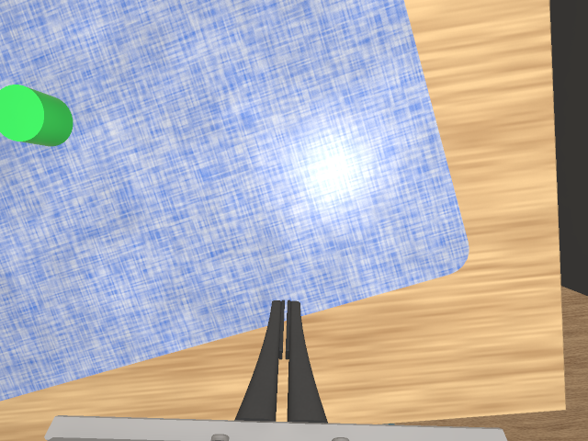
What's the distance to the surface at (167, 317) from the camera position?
Close to 21.2 cm.

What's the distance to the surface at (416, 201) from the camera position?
Close to 19.5 cm.

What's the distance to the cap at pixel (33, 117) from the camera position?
Close to 17.9 cm.

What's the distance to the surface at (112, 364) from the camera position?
Close to 21.8 cm.

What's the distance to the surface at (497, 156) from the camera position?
Close to 19.2 cm.

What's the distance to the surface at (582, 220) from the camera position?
Close to 38.8 cm.

